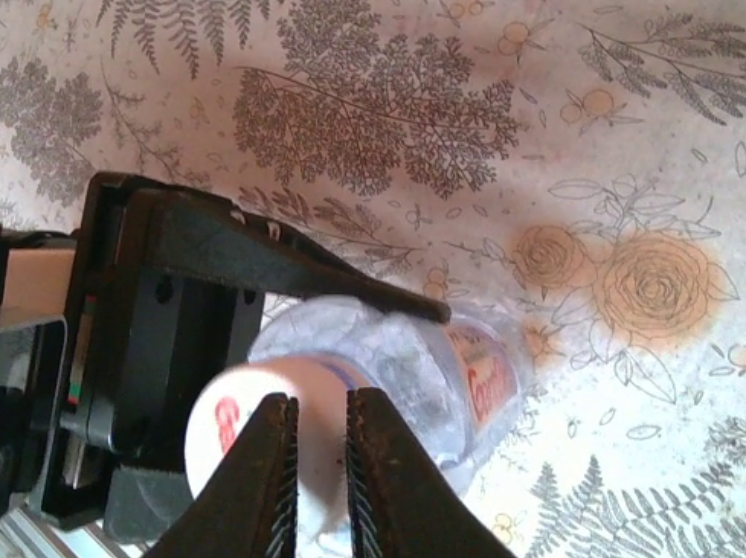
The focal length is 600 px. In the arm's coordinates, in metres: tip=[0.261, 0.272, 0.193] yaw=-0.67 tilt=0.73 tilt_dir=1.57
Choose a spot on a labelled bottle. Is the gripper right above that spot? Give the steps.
Labelled bottle: pixel (456, 378)
Spot straight below the gripper: (328, 417)
Offset right in the picture ≈ 0.011 m
Offset up in the picture ≈ 0.001 m
Picture right, in the arm's axes = (cos(yaw), sin(yaw)) = (cos(-0.67), sin(-0.67)) = (0.784, -0.621)
Picture up, in the arm's axes = (-sin(yaw), cos(yaw)) = (0.621, 0.784)
Move = offset right × picture right + offset up × picture up = 0.011 × (0.784, -0.621) + 0.001 × (0.621, 0.784) = (0.009, -0.006) m
Goal = tip + move = (0.261, 0.272) + (0.009, -0.006) = (0.270, 0.266) m
Distance to move = √(0.009² + (-0.006)²) = 0.011 m
Lined up (within 0.02 m)? 0.011 < 0.02, so yes
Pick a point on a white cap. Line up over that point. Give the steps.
White cap: pixel (318, 381)
Spot straight below the gripper: (328, 417)
Offset right in the picture ≈ -0.004 m
Offset up in the picture ≈ 0.005 m
Picture right, in the arm's axes = (cos(yaw), sin(yaw)) = (cos(-0.67), sin(-0.67)) = (0.784, -0.621)
Picture up, in the arm's axes = (-sin(yaw), cos(yaw)) = (0.621, 0.784)
Move = offset right × picture right + offset up × picture up = -0.004 × (0.784, -0.621) + 0.005 × (0.621, 0.784) = (0.000, 0.006) m
Goal = tip + move = (0.261, 0.272) + (0.000, 0.006) = (0.261, 0.278) m
Distance to move = √(0.000² + 0.006²) = 0.006 m
Already lined up (within 0.02 m)? 0.006 < 0.02, so yes
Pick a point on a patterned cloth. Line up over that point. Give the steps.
Patterned cloth: pixel (501, 70)
Spot straight below the gripper: (328, 417)
Offset right in the picture ≈ -0.006 m, after correcting for the viewing angle (in raw pixels, the point is right of the landing spot)
Offset up in the picture ≈ 0.112 m
Picture right, in the arm's axes = (cos(yaw), sin(yaw)) = (cos(-0.67), sin(-0.67)) = (0.784, -0.621)
Picture up, in the arm's axes = (-sin(yaw), cos(yaw)) = (0.621, 0.784)
Move = offset right × picture right + offset up × picture up = -0.006 × (0.784, -0.621) + 0.112 × (0.621, 0.784) = (0.065, 0.092) m
Goal = tip + move = (0.261, 0.272) + (0.065, 0.092) = (0.326, 0.364) m
Distance to move = √(0.065² + 0.092²) = 0.113 m
Already lined up (within 0.02 m)? 0.113 ≥ 0.02, so no
